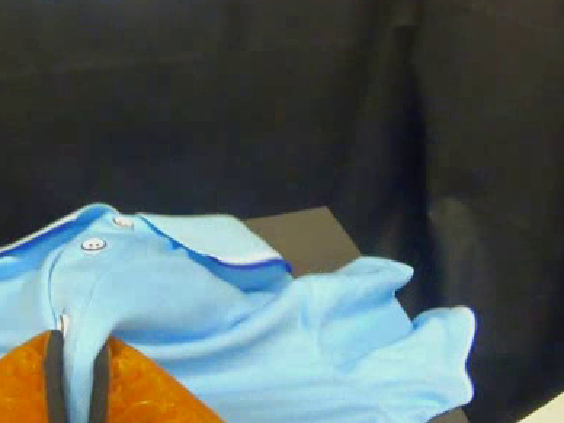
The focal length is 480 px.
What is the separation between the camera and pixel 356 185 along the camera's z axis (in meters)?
1.19

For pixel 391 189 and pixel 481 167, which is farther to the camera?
pixel 391 189

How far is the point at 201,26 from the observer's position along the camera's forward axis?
0.80 m

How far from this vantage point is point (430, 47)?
96.1 centimetres

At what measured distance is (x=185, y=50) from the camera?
814 mm

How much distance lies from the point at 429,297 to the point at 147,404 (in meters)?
1.06

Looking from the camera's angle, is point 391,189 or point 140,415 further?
point 391,189

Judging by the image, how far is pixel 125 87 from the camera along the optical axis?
80.8 centimetres

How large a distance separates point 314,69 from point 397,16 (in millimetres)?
253

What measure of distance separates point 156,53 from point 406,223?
2.383 feet

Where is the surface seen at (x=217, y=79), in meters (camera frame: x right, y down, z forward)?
(-0.116, -0.289, 0.880)

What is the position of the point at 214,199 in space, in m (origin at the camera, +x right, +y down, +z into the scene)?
(-0.150, -0.030, 1.057)

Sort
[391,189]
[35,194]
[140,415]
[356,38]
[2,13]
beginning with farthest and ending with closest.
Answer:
[391,189], [356,38], [35,194], [2,13], [140,415]

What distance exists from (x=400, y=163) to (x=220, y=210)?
45.1cm

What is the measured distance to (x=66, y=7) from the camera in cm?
66.7

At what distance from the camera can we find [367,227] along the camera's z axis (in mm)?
1237

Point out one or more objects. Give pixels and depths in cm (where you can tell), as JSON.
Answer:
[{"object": "black cloth wall", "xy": [77, 89], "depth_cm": 76.8}, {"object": "light blue polo shirt", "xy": [252, 336]}, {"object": "dark mat", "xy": [303, 231]}]

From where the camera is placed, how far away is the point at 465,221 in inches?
39.70
